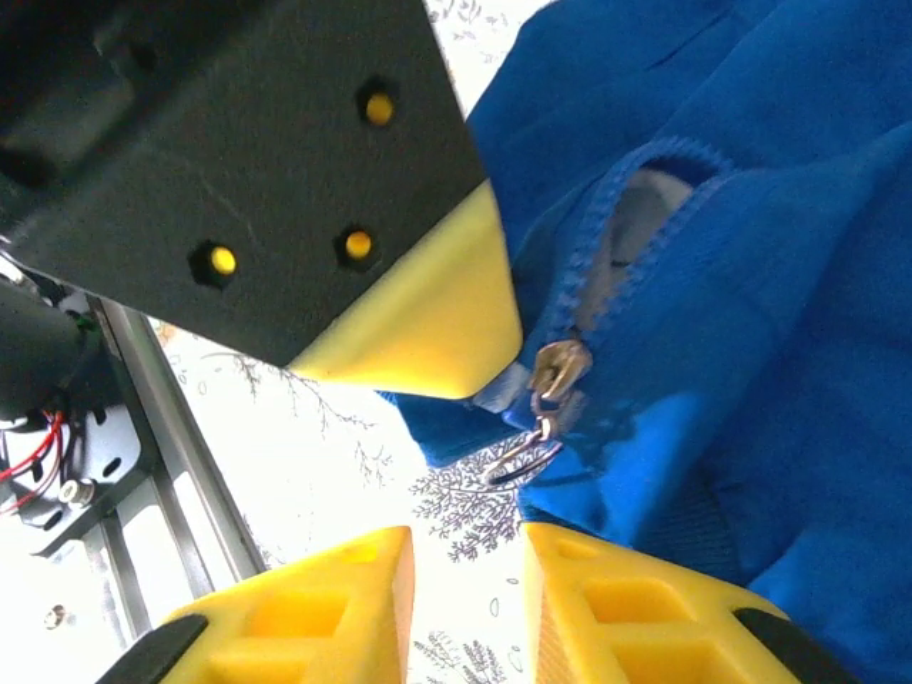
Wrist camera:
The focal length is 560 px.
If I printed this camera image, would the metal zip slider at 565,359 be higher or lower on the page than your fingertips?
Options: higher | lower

higher

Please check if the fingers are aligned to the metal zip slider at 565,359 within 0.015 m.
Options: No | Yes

No

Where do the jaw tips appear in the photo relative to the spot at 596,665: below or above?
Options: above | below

above

